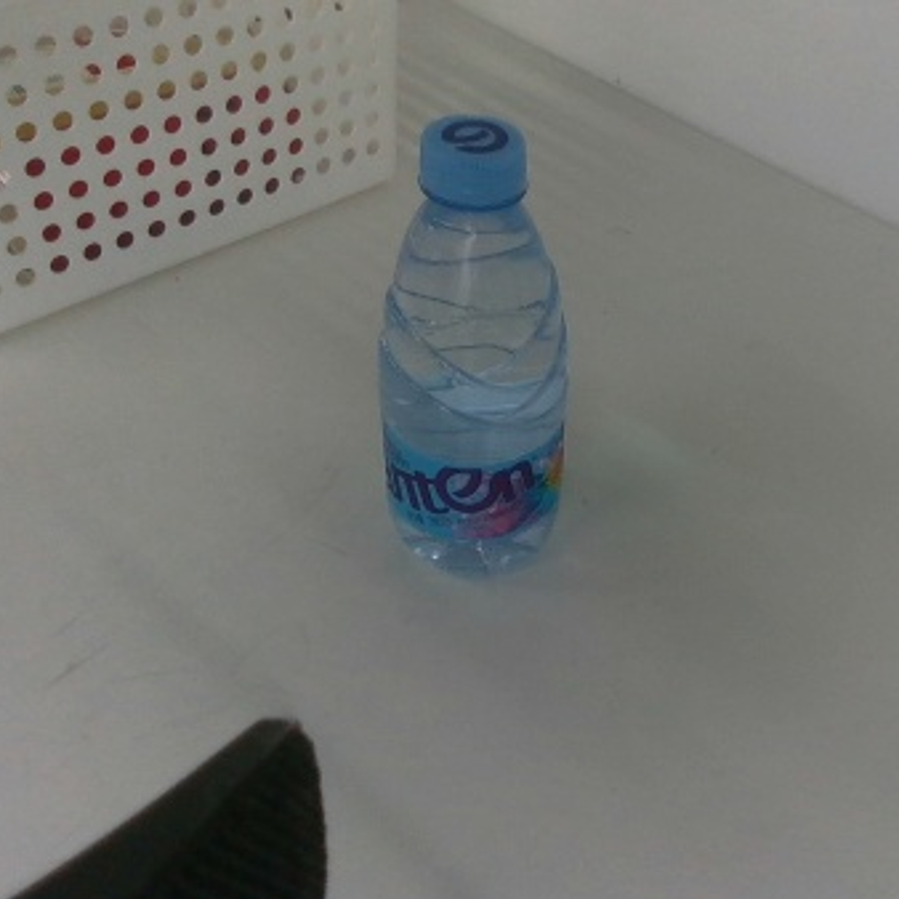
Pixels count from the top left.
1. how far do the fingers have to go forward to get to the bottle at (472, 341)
0.27 metres
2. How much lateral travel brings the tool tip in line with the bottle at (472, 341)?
0.05 metres left
